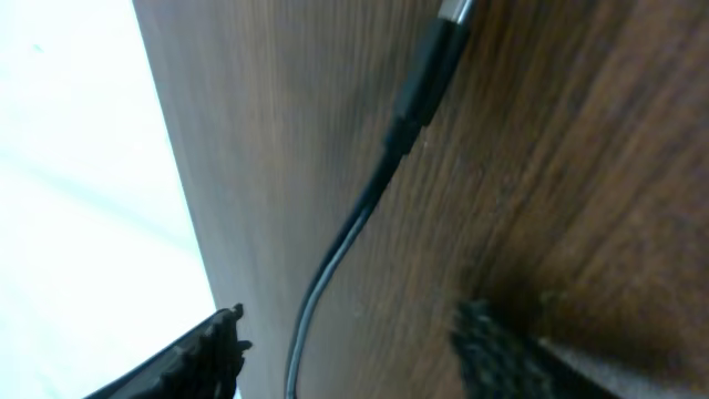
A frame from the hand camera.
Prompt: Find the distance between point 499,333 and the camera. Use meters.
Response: 0.076 meters.

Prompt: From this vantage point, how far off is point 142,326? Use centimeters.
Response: Looks like 31.9 centimeters.

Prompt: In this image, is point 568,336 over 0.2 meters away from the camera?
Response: nope

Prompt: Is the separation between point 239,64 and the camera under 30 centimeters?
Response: yep

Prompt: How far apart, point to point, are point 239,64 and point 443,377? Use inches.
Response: It's about 5.5 inches.

